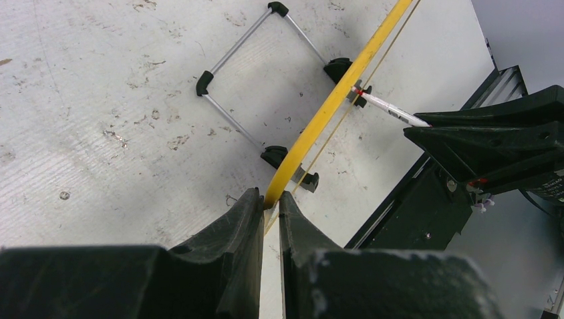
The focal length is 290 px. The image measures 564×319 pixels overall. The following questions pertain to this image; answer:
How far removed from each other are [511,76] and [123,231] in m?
0.814

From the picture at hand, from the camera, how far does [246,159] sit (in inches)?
12.25

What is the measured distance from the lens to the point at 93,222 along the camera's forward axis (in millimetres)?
237

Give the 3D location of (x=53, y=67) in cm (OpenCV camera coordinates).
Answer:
(-18.4, -7.4, 23.0)

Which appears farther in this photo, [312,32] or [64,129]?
[312,32]

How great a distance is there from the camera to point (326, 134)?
37.0 cm

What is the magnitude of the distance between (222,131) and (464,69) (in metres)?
0.503

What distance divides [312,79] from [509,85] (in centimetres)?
55.6

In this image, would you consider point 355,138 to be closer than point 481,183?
No

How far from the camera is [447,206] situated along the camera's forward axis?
0.492m

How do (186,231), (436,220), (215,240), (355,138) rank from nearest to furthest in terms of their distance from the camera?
1. (215,240)
2. (186,231)
3. (355,138)
4. (436,220)

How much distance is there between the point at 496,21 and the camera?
2.027 ft

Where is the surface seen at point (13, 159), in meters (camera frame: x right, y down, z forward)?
(-0.203, 0.000, 0.214)

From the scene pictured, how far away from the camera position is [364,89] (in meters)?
0.390

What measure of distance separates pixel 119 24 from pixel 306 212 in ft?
0.885

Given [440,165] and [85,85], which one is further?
[440,165]

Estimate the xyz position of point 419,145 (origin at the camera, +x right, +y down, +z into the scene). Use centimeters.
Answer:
(14.6, -1.5, 30.8)

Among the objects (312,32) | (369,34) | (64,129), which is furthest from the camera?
(369,34)

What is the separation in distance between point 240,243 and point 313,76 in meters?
0.316

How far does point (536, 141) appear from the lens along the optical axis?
0.751ft

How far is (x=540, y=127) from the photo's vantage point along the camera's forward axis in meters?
0.232

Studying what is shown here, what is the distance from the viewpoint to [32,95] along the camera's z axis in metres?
0.222

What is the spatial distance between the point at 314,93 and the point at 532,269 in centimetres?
69.0
